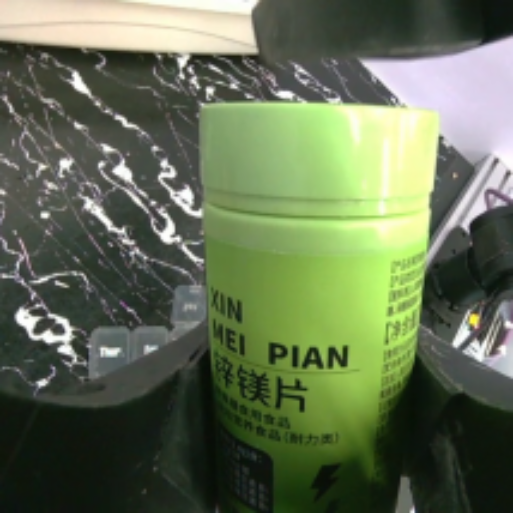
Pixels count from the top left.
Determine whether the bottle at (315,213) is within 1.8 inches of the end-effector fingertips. No
